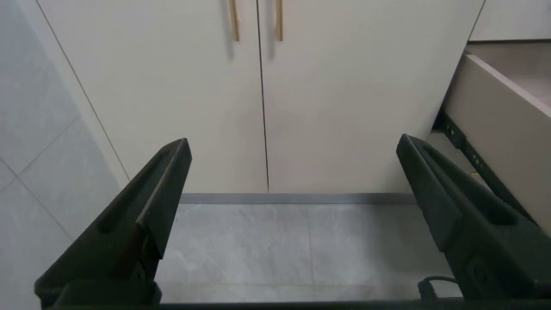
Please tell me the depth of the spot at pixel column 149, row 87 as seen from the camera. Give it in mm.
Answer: In this image, the depth of the spot at pixel column 149, row 87 is roughly 603 millimeters.
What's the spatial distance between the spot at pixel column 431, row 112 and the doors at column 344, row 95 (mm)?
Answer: The distance from the spot at pixel column 431, row 112 to the doors at column 344, row 95 is 209 millimeters.
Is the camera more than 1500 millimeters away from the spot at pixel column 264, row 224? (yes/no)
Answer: no
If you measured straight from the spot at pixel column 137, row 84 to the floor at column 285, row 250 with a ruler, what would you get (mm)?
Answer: Measured point to point, the spot at pixel column 137, row 84 and the floor at column 285, row 250 are 570 millimeters apart.
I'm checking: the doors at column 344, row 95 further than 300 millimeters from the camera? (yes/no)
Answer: yes
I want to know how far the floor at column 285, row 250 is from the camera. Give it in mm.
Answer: Looking through the camera, the floor at column 285, row 250 is about 805 millimeters away.
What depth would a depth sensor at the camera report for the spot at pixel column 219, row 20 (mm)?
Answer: The camera depth at the spot at pixel column 219, row 20 is 511 millimeters.
